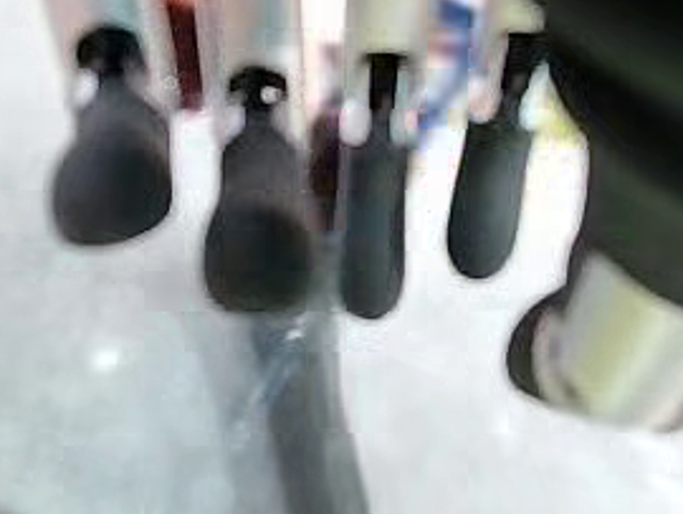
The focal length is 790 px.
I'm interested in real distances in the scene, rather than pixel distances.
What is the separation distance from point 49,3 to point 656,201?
0.299 ft

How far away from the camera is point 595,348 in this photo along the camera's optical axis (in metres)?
0.08

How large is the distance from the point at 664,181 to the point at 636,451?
376mm

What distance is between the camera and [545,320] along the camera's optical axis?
0.297 ft

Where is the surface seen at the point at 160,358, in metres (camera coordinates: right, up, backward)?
(-0.073, -0.041, -0.317)

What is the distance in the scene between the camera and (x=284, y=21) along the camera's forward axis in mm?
135

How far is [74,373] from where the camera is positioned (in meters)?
0.29

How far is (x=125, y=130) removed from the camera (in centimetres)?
11.0

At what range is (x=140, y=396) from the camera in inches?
11.80

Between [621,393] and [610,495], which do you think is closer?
[621,393]

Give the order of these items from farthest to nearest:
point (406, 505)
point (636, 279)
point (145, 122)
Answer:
point (406, 505) → point (145, 122) → point (636, 279)

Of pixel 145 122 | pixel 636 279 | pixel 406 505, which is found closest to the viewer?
pixel 636 279

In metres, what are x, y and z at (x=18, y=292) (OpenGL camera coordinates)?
(-0.127, -0.014, -0.310)

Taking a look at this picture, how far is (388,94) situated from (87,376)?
20.8 cm

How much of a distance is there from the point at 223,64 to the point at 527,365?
7.7 cm

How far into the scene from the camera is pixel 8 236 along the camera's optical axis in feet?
1.07

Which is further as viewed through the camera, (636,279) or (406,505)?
(406,505)

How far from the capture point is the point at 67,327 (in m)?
0.31

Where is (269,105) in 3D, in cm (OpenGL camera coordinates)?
(-1.3, 2.6, -13.7)

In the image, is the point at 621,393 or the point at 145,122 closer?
the point at 621,393

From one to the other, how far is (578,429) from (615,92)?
35.9 cm

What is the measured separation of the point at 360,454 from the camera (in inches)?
12.76

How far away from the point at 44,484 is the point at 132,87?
187mm
